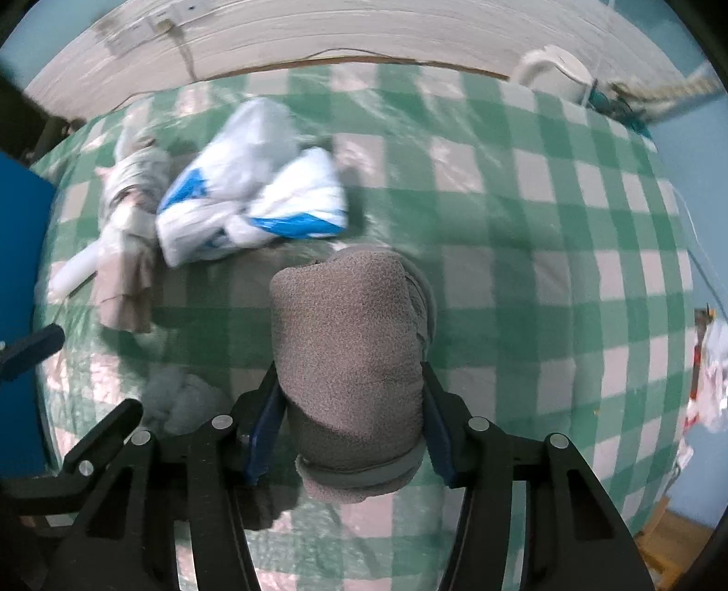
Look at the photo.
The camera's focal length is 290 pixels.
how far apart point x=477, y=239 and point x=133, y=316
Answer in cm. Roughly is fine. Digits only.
19
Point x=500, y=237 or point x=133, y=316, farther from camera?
point x=500, y=237
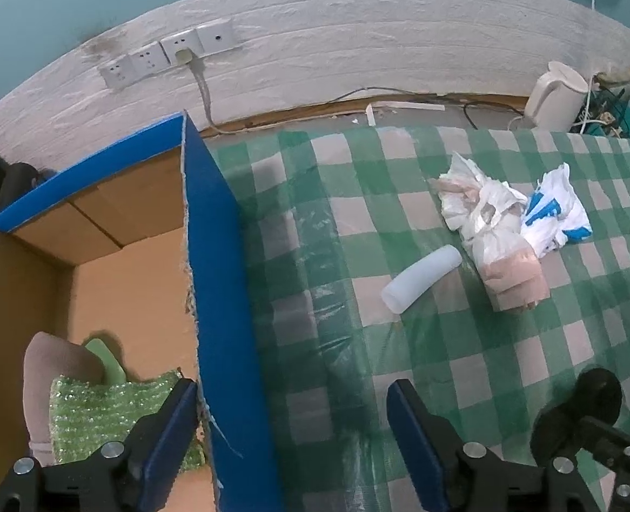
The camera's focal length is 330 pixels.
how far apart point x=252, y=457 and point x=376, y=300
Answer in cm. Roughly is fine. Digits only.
13
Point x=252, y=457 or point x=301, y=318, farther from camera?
point x=301, y=318
